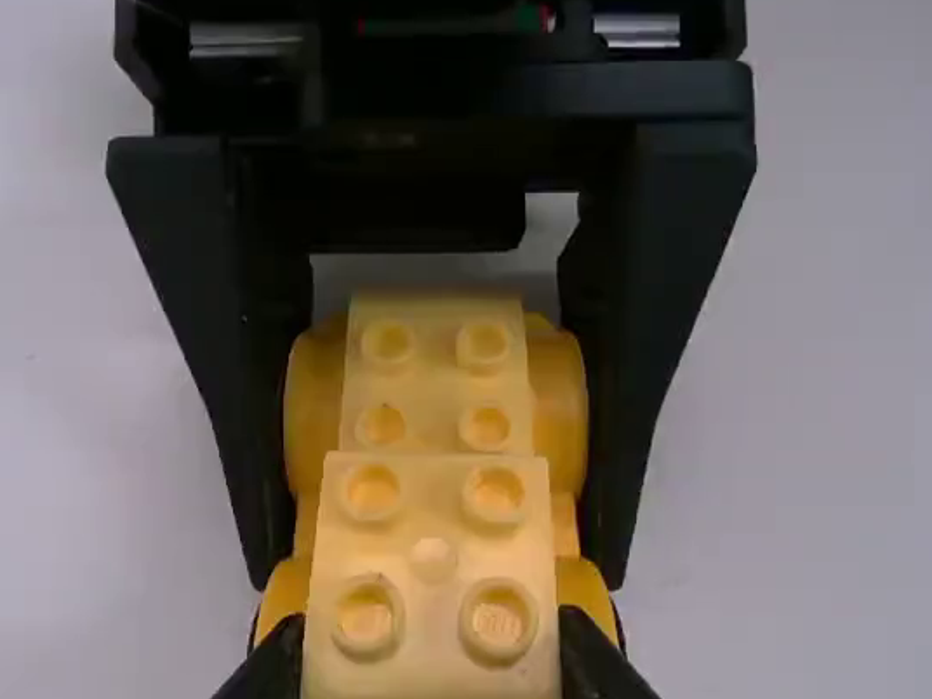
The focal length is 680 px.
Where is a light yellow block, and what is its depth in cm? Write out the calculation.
Location: (432, 668)
Opposite edges: (306, 632), (557, 632)
Size in the image = 557 - 306 = 251 px
Actual size ≈ 3.1 cm
Distance = focal length · actual size / size in the image = 680 · 3.1 / 251 = 8.4 cm
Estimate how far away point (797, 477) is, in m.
0.151
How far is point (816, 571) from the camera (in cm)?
14.0
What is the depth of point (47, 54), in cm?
22.6
